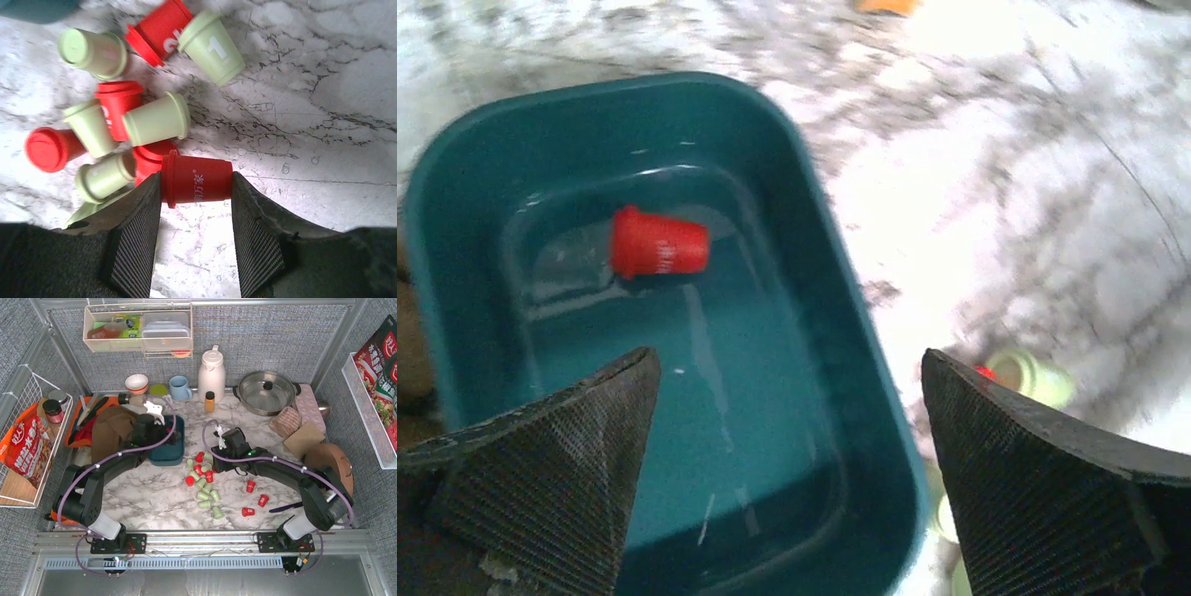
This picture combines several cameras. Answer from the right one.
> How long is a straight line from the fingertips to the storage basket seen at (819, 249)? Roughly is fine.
About 9 cm.
